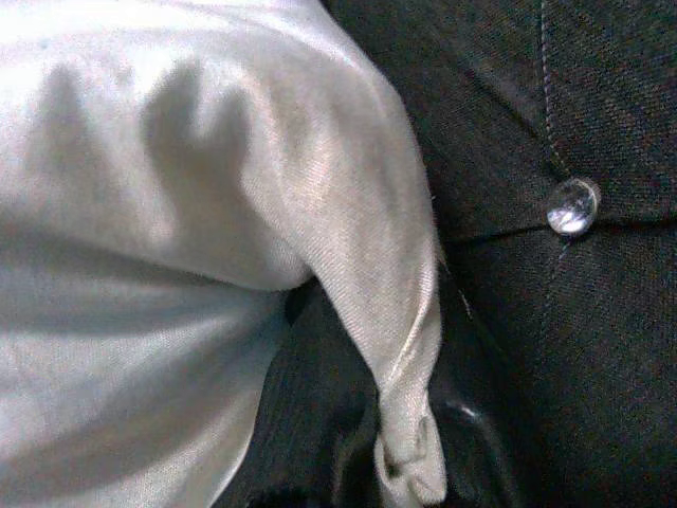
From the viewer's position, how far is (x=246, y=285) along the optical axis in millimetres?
73

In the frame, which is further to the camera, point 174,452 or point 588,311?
point 588,311

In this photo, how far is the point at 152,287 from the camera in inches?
2.61

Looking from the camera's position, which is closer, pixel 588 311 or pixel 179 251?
pixel 179 251

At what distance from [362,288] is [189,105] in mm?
36

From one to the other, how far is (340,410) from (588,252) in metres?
0.085

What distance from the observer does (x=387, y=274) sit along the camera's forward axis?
6.1 centimetres

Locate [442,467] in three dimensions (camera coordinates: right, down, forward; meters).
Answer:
(0.014, 0.029, 0.056)

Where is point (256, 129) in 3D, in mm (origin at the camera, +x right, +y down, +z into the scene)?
(-12, -17, 61)

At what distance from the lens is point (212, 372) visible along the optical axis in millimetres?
76

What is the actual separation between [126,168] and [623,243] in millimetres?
108

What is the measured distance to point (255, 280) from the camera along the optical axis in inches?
2.82

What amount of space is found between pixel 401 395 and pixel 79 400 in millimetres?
50

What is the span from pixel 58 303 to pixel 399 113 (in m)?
0.061

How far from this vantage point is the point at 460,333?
6.1cm

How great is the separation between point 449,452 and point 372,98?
0.052 meters

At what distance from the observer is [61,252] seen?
61 millimetres

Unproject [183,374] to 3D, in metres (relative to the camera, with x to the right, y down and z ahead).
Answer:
(-0.027, 0.022, 0.073)

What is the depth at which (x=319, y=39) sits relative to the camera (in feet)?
0.242

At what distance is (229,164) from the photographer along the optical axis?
61 mm
